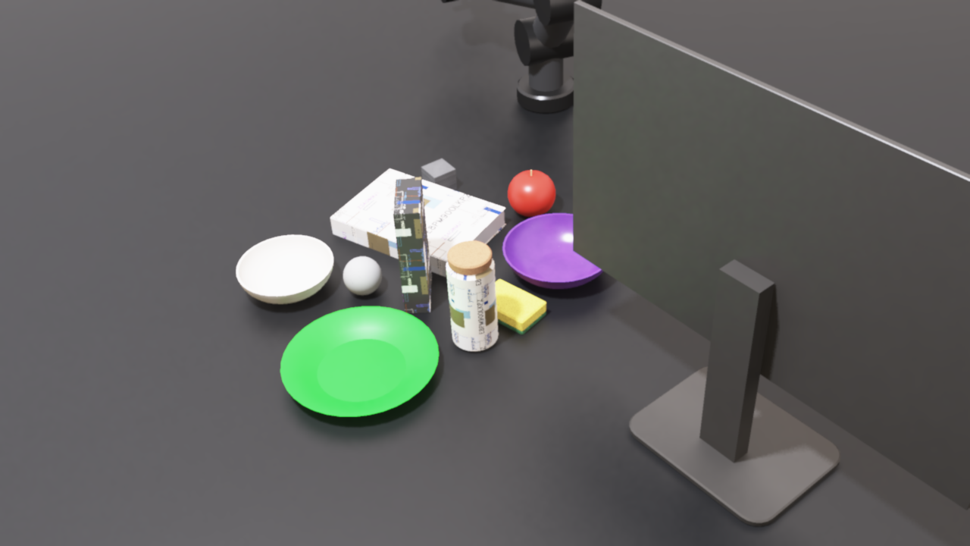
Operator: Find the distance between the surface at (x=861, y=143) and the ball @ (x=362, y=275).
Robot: 0.79 m
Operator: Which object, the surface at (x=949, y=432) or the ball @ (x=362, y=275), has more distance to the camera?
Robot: the ball @ (x=362, y=275)
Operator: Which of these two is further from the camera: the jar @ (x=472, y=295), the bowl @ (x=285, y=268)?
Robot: the bowl
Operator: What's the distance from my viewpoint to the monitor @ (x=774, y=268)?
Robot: 1.13 m
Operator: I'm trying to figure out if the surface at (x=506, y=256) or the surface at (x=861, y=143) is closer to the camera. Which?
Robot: the surface at (x=861, y=143)
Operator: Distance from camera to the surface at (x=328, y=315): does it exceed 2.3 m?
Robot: no
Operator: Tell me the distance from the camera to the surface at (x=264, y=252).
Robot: 1.64 m
